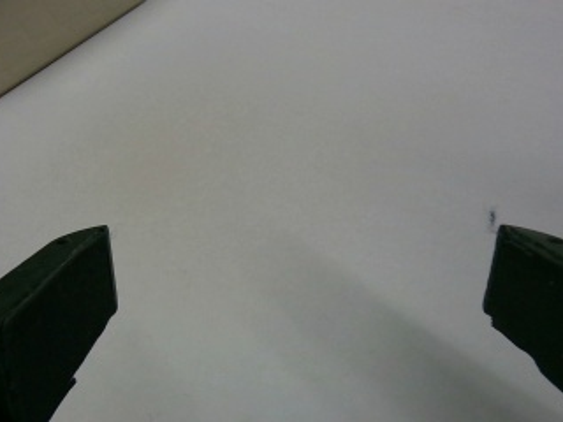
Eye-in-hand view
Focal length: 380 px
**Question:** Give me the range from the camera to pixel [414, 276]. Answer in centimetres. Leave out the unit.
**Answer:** 14.8

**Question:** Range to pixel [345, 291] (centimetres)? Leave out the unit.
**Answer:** 15.1

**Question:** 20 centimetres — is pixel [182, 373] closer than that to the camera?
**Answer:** yep

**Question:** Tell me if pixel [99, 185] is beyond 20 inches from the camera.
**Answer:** nope

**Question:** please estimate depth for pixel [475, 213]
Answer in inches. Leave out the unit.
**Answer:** 6.2

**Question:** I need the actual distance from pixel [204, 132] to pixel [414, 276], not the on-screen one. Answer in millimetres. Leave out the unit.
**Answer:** 155

